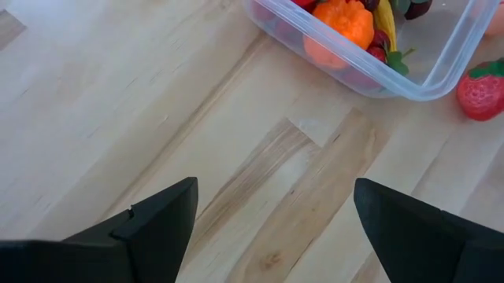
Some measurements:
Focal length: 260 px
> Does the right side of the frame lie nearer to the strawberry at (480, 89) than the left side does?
yes
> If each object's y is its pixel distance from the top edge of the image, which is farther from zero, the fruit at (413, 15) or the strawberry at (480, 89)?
the strawberry
